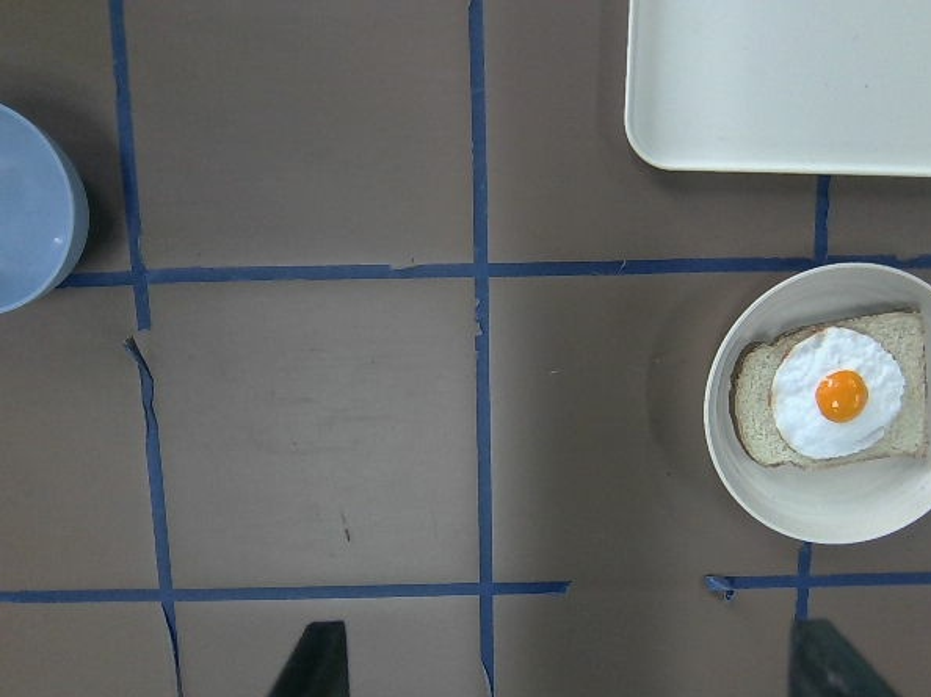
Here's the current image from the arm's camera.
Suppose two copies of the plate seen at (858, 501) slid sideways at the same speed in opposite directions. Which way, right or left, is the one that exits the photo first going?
Right
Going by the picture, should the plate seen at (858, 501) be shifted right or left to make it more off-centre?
Right
